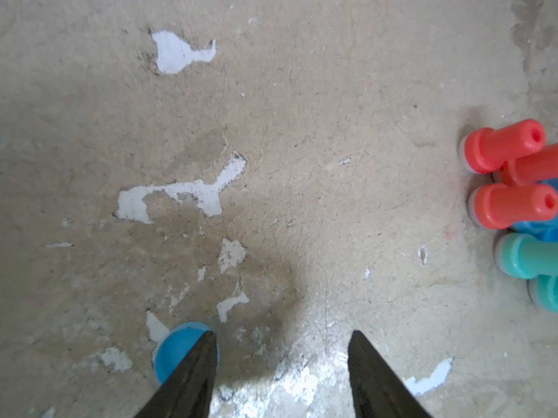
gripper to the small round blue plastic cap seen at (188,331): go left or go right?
Hmm, left.
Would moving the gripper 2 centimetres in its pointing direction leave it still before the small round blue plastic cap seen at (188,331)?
no
